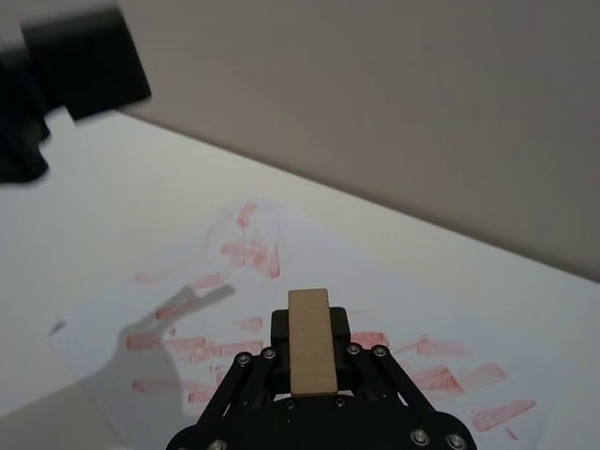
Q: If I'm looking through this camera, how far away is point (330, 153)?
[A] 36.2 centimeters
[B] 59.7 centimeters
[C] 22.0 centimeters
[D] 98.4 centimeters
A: [A] 36.2 centimeters
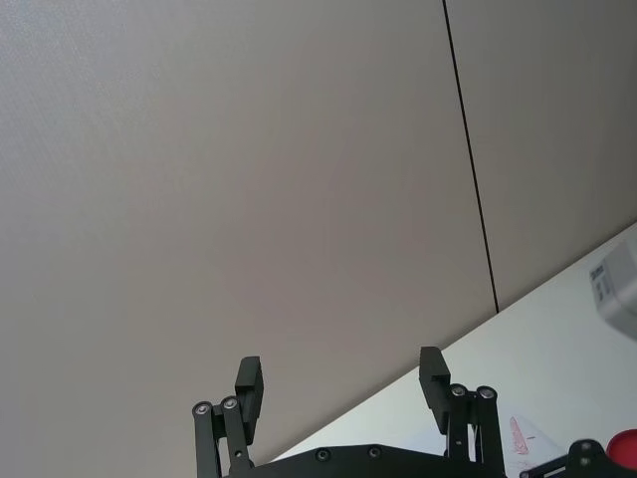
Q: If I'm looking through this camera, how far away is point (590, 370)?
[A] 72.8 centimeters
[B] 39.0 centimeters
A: [B] 39.0 centimeters
